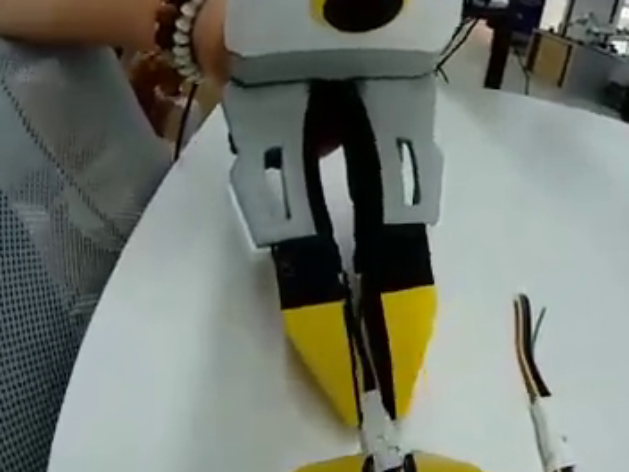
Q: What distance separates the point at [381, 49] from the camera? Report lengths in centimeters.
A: 11.8 cm
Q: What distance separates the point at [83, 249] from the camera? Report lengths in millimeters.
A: 222 mm
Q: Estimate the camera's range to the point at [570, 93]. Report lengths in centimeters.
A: 393.9 cm
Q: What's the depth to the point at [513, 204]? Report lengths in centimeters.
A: 25.9 cm
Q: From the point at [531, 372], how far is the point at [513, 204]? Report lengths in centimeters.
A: 15.5 cm
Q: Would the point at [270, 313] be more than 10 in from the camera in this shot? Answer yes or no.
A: no
